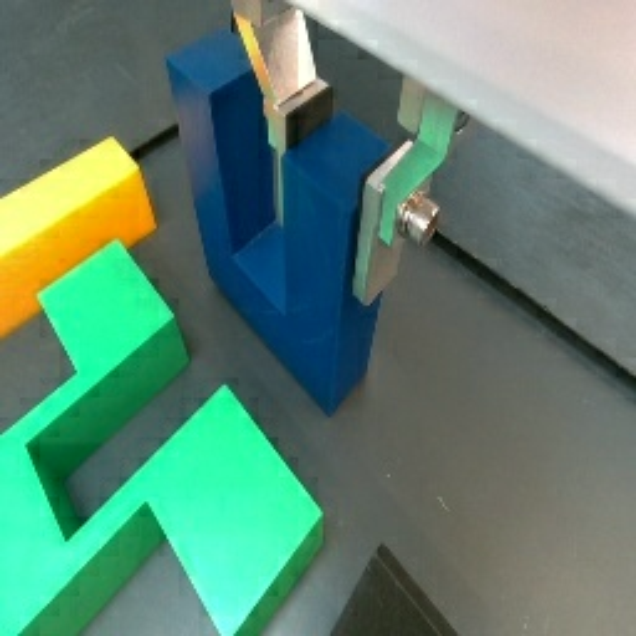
In this image, the depth of the spot at (115,108) is roughly 29.2 centimeters.
The spot at (172,376) appears at a camera distance of 20.6 centimeters.
The spot at (267,470) is more remote from the camera than the spot at (267,38) by 3.0 centimeters.
